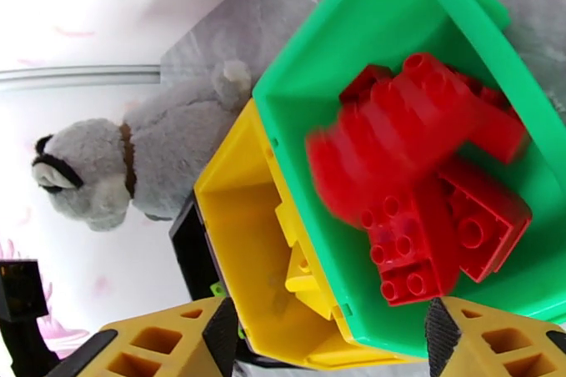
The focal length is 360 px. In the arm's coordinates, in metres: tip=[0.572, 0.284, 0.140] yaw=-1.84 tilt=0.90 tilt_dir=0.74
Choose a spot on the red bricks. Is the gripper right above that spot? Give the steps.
Red bricks: at (419, 236)
Going straight down, the gripper lands at: (438, 261)
Gap right in the image ≈ -0.008 m
Gap up in the image ≈ 0.010 m
Image right, in the arm's axes = (cos(yaw), sin(yaw)) = (cos(-1.84), sin(-1.84)) = (-0.266, -0.964)
Image up, in the arm's axes = (-sin(yaw), cos(yaw)) = (0.964, -0.266)
Move = gap right × image right + gap up × image up = -0.008 × (-0.266, -0.964) + 0.010 × (0.964, -0.266) = (0.012, 0.005) m
New position = tip + move = (0.572, 0.284) + (0.012, 0.005) = (0.584, 0.289) m
Length of the move = √(0.012² + 0.005²) = 0.013 m
Lined up (within 0.02 m)? 0.013 < 0.02, so yes
